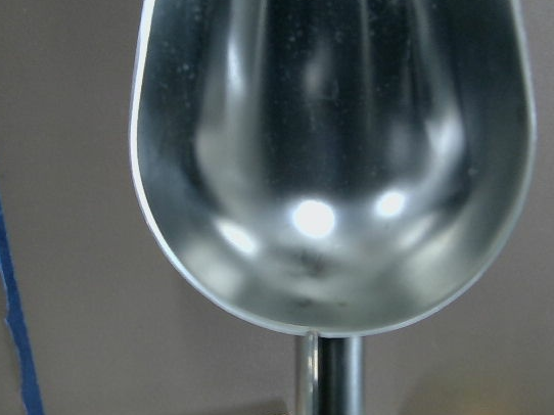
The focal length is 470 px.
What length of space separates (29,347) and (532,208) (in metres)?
0.273

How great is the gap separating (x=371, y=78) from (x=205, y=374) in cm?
18.4

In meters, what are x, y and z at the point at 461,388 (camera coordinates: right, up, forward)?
(0.108, -0.106, 0.271)

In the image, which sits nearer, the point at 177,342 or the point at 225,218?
the point at 225,218

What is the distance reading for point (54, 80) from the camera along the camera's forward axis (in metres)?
0.215

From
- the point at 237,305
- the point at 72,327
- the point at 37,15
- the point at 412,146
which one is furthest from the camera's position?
the point at 72,327

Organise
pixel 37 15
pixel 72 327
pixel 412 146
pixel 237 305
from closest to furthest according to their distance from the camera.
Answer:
1. pixel 237 305
2. pixel 412 146
3. pixel 37 15
4. pixel 72 327

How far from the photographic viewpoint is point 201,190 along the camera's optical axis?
14.2cm

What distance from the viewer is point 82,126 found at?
0.725 feet

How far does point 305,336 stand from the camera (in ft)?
0.387

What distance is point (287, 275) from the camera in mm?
134

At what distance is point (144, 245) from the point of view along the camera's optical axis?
237 millimetres

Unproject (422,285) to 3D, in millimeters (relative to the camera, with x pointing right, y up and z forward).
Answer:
(42, -22, 134)

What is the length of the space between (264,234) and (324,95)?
0.048m

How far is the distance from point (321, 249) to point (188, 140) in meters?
0.052

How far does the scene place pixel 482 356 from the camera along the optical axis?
26.7 centimetres

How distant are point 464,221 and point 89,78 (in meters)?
0.171

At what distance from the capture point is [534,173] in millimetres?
242

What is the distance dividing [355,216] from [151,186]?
2.40 inches

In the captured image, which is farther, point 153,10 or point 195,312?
point 195,312

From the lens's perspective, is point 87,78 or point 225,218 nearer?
point 225,218

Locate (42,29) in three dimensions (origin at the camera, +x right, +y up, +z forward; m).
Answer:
(-0.102, 0.078, 0.210)

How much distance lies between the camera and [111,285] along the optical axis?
0.791ft
